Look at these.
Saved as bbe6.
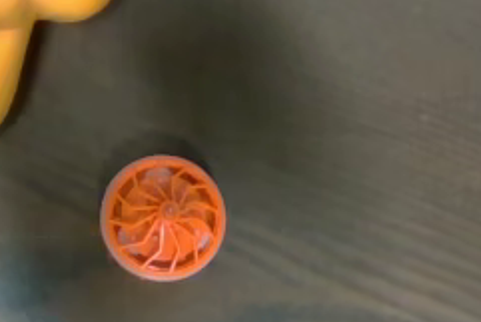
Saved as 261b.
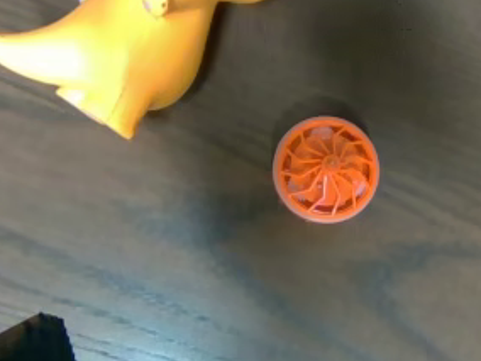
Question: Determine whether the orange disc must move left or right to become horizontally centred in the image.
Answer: Left

